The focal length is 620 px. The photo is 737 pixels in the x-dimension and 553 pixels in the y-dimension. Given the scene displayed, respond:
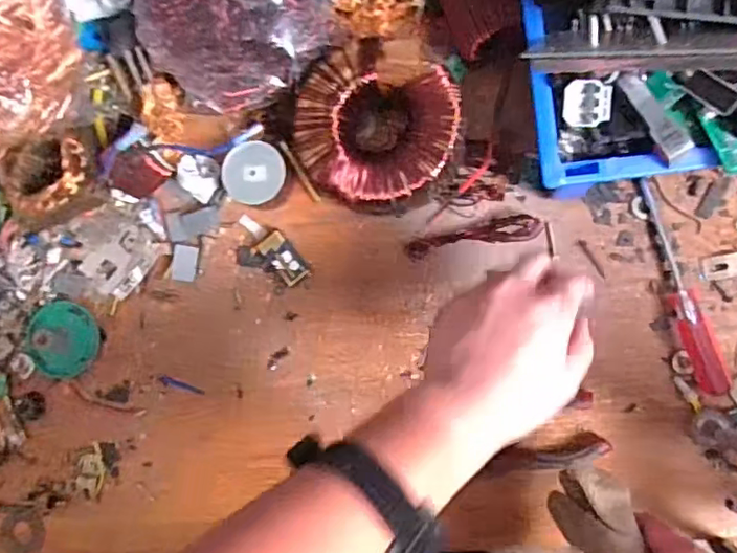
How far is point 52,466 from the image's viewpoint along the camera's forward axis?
0.566 meters

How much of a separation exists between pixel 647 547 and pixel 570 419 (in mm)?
126

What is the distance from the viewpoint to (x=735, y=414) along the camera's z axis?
48.4 centimetres

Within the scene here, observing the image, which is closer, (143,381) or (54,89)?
(54,89)

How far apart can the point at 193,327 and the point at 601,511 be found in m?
0.358

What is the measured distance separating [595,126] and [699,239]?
0.466ft

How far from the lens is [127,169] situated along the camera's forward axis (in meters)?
0.542

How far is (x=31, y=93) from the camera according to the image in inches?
19.35

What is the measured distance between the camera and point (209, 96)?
514mm

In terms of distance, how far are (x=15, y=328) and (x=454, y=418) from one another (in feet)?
1.499

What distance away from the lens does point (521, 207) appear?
0.514 m

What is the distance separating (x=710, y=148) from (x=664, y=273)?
0.118 m

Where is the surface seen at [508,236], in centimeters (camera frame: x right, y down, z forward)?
(11.4, -3.3, 51.1)

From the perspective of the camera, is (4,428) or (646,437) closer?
(646,437)

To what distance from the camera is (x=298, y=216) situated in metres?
0.541

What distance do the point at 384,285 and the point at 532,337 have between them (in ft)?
0.639

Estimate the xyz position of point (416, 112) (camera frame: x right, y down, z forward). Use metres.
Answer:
(0.036, -0.123, 0.468)

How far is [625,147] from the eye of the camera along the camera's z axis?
0.423m

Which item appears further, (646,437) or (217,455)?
(217,455)

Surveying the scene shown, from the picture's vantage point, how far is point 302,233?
53.8cm

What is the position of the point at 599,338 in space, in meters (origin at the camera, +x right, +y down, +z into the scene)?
(0.185, 0.050, 0.501)
